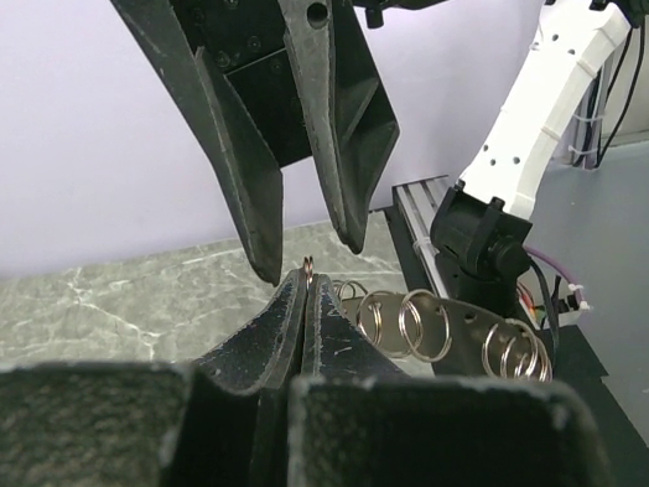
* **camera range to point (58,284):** 73.9 cm.
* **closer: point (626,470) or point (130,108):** Point (626,470).
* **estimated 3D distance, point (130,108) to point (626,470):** 69.8 cm.
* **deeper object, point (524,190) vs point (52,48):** Point (52,48).
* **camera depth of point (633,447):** 40.2 cm.
